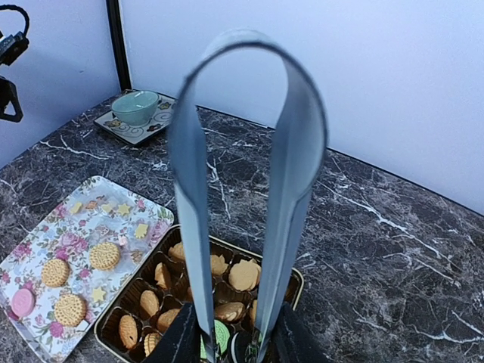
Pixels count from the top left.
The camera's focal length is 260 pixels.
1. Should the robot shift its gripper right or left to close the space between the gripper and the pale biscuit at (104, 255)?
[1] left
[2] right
[1] left
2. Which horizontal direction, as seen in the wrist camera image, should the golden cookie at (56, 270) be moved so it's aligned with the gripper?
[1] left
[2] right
[2] right
